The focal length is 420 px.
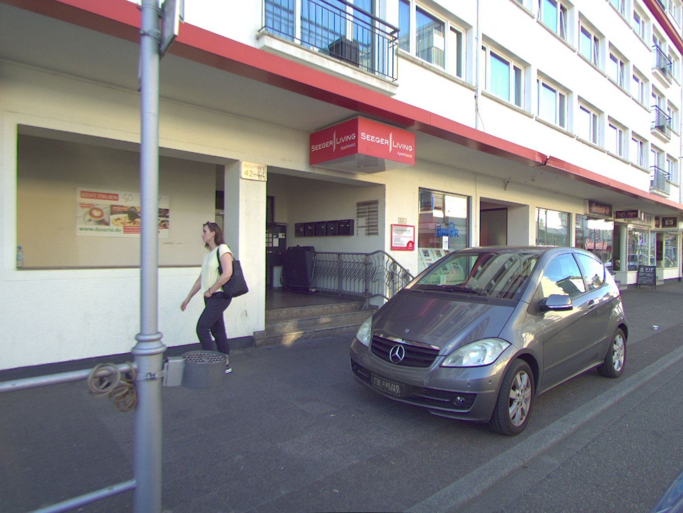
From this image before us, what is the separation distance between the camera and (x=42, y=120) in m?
4.81

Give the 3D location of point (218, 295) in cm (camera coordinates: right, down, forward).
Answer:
(-139, 43, 491)

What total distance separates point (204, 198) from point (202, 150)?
2.24 metres

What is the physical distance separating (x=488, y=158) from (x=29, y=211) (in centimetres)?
825

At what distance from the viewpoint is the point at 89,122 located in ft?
16.8

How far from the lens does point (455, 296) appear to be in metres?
3.99

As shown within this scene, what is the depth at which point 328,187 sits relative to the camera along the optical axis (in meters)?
9.66

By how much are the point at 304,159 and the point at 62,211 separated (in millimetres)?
3760

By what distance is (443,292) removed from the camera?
164 inches

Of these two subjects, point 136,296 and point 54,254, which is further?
point 54,254

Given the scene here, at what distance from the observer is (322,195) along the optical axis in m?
9.84

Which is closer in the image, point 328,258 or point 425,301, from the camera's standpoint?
point 425,301

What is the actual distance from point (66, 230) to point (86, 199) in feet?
1.80

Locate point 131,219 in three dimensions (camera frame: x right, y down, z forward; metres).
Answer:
(-3.49, -0.60, 7.23)

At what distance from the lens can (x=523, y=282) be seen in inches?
160

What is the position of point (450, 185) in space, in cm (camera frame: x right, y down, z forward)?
(250, -155, 956)

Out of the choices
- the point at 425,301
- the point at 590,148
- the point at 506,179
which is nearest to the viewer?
the point at 425,301

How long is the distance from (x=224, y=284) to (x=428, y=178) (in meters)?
5.52

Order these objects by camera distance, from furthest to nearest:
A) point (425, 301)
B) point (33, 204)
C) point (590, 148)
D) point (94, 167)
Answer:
1. point (590, 148)
2. point (94, 167)
3. point (33, 204)
4. point (425, 301)

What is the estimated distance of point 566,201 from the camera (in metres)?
13.5

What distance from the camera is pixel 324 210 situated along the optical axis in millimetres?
9799

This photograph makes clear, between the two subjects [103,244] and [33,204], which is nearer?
[33,204]

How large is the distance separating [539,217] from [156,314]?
13.5 metres
